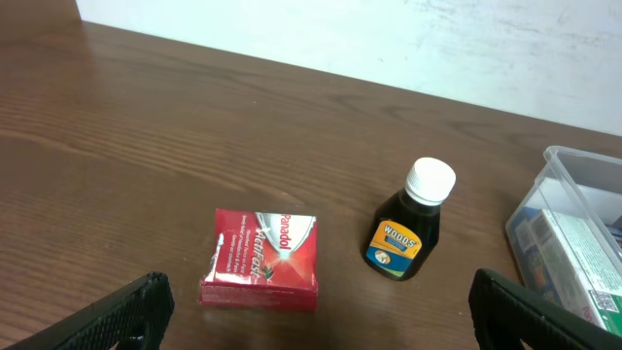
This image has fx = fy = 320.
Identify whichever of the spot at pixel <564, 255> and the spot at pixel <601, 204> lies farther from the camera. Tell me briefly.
The spot at pixel <601, 204> is deeper.

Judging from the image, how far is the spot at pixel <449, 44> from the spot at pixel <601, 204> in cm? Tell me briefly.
Somewhere around 33.5 cm.

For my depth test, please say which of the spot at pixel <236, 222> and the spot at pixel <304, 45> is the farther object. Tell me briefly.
Farther: the spot at pixel <304, 45>

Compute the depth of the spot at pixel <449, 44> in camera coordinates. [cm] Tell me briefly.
52.9 cm from the camera.

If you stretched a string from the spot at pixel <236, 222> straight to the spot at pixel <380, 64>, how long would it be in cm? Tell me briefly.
About 43.2 cm apart.

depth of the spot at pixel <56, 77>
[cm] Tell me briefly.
44.5 cm from the camera.

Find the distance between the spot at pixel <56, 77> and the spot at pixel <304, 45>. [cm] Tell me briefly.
They're about 38.4 cm apart.

